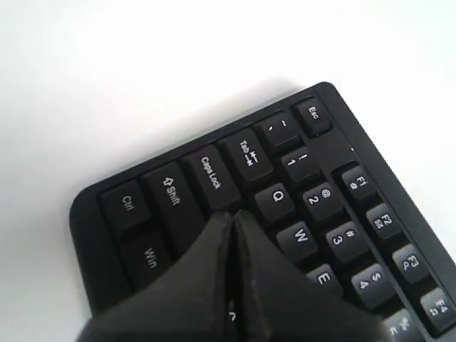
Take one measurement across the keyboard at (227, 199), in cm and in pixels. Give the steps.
True size ≈ 14.7 cm
Opposite edges: (88, 187), (423, 217)
Apparent size = sqrt((423 - 88)^2 + (217 - 187)^2) = 336 px
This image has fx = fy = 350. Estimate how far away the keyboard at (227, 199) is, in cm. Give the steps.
Distance from the camera = focal length * true size / apparent size = 350 * 14.7 / 336 = 15.3 cm
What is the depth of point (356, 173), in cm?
15.8
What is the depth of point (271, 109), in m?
0.17
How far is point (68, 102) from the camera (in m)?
0.18
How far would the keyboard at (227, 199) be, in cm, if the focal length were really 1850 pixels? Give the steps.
Distance from the camera = focal length * true size / apparent size = 1850 * 14.7 / 336 = 80.9 cm
